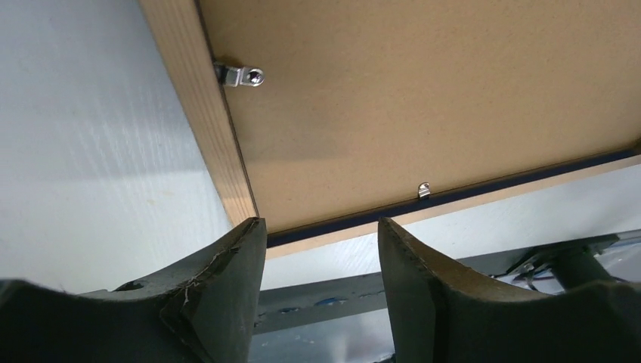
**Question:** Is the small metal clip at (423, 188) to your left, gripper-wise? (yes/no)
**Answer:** no

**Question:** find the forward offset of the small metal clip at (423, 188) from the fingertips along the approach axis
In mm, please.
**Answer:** 70 mm

